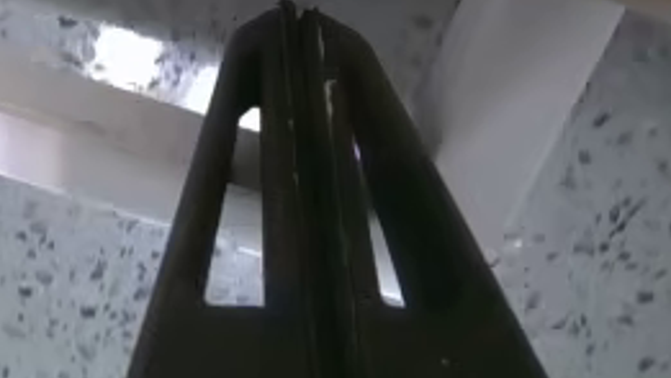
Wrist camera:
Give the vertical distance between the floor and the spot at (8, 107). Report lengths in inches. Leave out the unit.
1.1

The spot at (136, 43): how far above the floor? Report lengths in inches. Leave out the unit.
0.0

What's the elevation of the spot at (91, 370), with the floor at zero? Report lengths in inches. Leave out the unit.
0.0

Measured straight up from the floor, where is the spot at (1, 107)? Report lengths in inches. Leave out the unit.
1.1

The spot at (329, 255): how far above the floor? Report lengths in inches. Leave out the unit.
2.6

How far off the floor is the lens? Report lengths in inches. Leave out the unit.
5.4

